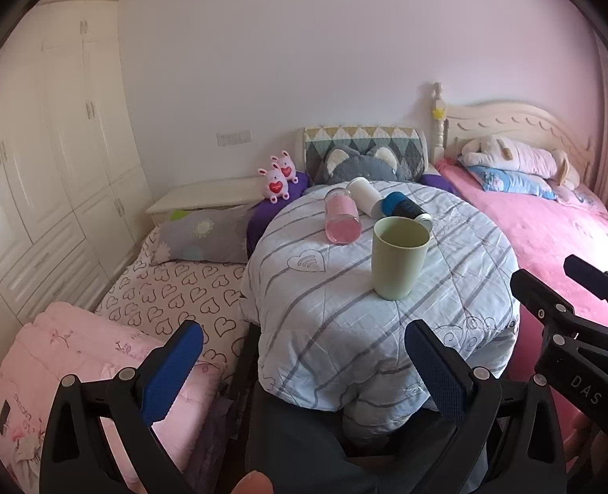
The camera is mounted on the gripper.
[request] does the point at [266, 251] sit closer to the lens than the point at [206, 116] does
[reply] Yes
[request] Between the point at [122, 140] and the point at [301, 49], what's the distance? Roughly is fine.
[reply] From the point at [122, 140] to the point at [301, 49] it is 1.5m.
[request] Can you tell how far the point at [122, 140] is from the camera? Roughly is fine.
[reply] In this image, the depth of the point at [122, 140] is roughly 1.4m.
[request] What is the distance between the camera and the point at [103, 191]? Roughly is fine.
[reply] From the viewpoint of this photo, the point at [103, 191] is 1.3m away.
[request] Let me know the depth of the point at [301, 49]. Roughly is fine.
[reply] Relative to the camera, the point at [301, 49] sits at a depth of 1.1m.
